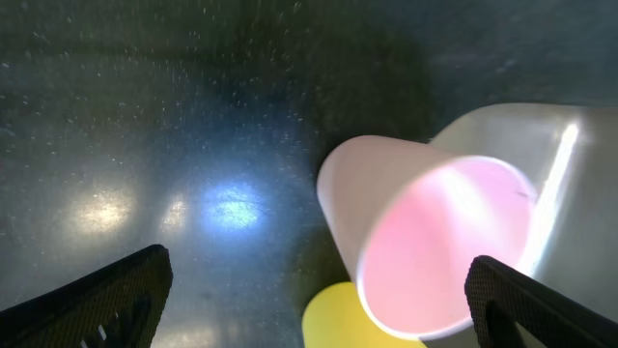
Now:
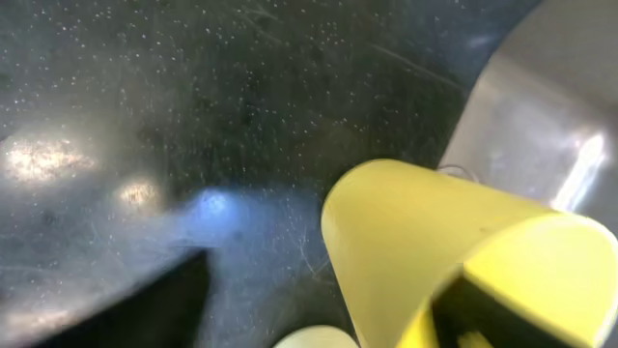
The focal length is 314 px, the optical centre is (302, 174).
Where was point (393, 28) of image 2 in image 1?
[307, 206]
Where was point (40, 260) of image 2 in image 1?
out of view
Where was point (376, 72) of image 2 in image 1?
[304, 235]
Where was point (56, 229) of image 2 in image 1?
out of view
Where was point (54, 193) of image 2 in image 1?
out of view
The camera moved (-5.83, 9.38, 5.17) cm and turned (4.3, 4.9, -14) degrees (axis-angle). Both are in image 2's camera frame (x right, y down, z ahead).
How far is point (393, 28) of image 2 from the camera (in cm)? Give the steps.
Same point in image 1: (307, 206)
Lens distortion: small
Corrected for the turn = (307, 206) rotated by (-4.3, -4.9, 14) degrees = (269, 227)
Shift in y = 227 - 28 = 199 px
Pixels from centre = 227 - 174 = 53 px
Depth = (focal length × move down - pixels from centre × move ahead) / shift = (314 × 9.38 - 53 × 5.17) / 199 = (2945.32 - 274.01) / 199 = 2671.31 / 199 = 13.4 cm
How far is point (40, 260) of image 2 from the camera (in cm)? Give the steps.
Same point in image 1: out of view, so can't triangulate
Depth ≈ 12.1 cm
